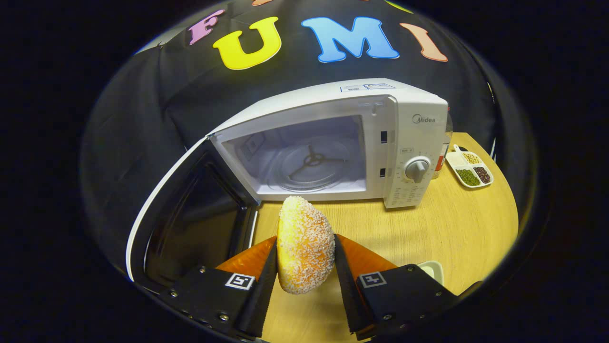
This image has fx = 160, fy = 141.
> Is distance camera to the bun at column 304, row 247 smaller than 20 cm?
Yes.
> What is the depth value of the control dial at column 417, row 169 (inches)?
7.1 in.
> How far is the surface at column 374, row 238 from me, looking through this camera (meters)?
0.238 m.
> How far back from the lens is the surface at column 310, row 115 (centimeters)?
19.2 cm.
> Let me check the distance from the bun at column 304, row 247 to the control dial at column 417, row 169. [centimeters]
19.7 cm.
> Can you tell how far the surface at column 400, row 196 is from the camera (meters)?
0.236 m.
